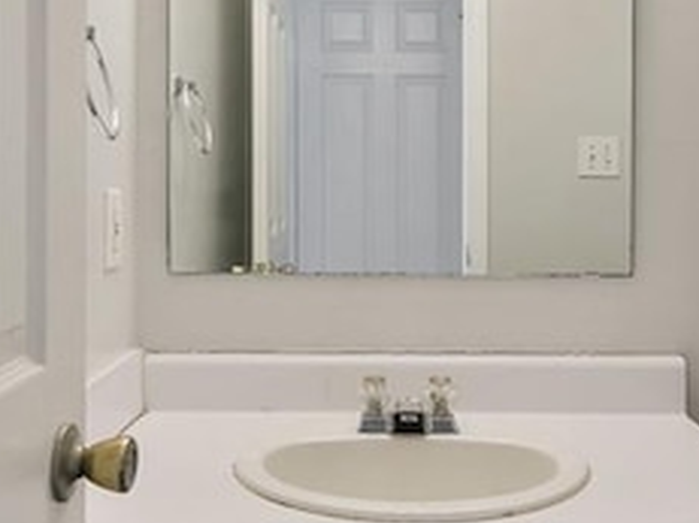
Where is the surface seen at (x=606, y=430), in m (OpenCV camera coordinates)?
(0.38, 0.25, 1.57)

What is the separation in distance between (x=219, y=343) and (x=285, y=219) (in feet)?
0.75

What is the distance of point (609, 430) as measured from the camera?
5.14 ft

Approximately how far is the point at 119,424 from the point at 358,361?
377mm

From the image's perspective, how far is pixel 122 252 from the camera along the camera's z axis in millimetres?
1595

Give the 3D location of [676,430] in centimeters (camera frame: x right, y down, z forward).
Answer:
(49, 25, 157)

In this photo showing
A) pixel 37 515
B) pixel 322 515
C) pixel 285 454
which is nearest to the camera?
pixel 37 515

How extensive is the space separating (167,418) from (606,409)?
684 millimetres

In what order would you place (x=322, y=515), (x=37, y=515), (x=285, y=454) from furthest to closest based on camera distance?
(x=285, y=454) > (x=322, y=515) > (x=37, y=515)

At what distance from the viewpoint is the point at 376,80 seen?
65.4 inches

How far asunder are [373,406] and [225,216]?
39 centimetres

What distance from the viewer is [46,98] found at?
74 cm

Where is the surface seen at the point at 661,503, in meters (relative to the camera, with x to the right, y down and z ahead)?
(0.36, 0.28, 1.22)

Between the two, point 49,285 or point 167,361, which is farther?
point 167,361

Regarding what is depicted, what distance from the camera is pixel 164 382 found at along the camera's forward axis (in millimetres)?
1660

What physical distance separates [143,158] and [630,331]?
2.75 ft

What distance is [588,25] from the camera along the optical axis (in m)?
1.63

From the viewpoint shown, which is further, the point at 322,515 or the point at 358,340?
the point at 358,340

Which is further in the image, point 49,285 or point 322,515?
point 322,515

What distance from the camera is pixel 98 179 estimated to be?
1.45 metres

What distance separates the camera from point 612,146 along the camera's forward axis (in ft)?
5.41

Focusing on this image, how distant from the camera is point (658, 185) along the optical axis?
1.67 meters

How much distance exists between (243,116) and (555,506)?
2.65ft
